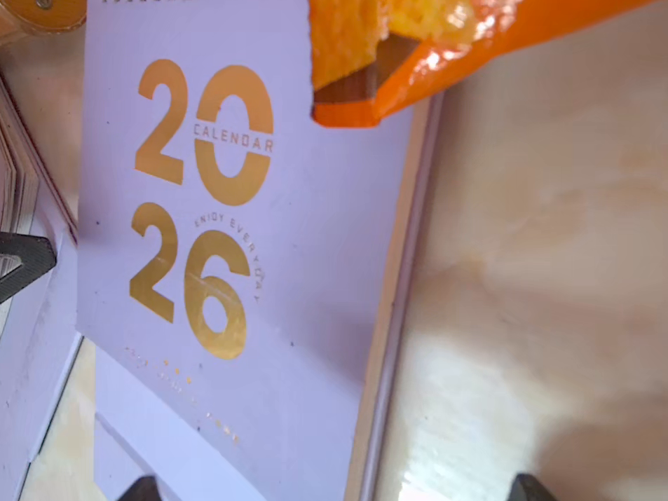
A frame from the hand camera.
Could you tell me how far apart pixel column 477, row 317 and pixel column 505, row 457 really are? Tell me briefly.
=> Around 1.1in.
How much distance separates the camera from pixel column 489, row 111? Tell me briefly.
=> Approximately 4.0in.
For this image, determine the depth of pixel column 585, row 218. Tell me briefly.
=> Roughly 3.6in from the viewpoint.
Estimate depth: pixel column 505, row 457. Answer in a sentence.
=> It's about 4.1in away.
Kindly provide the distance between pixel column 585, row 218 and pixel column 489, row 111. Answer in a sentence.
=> They're about 1.1in apart.
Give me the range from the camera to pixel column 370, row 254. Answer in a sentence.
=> I'd estimate 4.3in.
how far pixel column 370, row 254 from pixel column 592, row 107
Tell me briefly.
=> Roughly 2.0in in a straight line.
